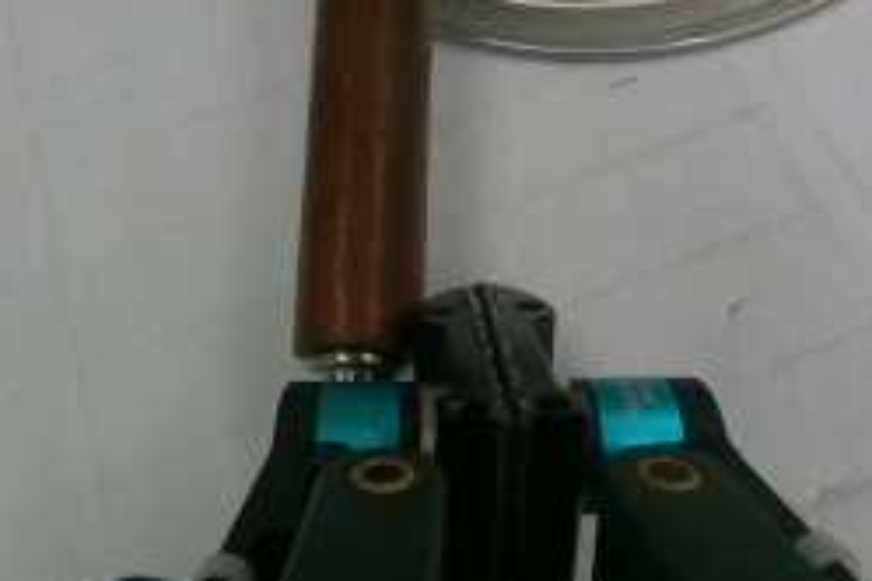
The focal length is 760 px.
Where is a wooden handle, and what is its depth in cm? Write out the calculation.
Position in the image: (365, 134)
Endpoints: (310, 133), (425, 140)
Span in pixels = √((425 − 310)² + (140 − 133)²) = 115 px
Real span ≈ 1.6 cm
Depth = focal length × real span / span in pixels = 760 × 1.6 / 115 = 10.6 cm
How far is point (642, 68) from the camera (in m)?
0.13
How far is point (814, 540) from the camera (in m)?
0.07
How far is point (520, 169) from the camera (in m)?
0.13
